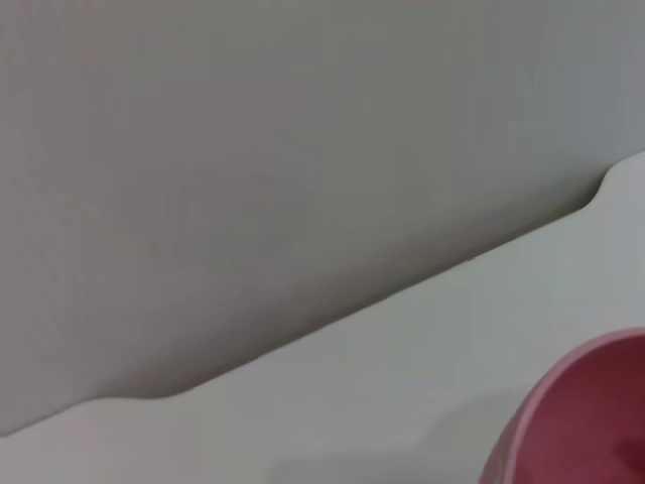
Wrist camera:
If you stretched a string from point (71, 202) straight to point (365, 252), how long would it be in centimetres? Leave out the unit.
18.6
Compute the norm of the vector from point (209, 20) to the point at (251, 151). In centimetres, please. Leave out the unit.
7.0
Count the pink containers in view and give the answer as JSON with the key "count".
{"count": 1}
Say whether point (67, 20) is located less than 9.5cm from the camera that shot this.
nope
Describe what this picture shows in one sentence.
A pink, round, open-topped container, partly cut off by the edge of the frame, sits on a pale surface beside a large plain grey area with a notched diagonal edge.
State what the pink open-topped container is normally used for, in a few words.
Holding food, drink or small items.
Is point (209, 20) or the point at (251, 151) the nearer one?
point (209, 20)
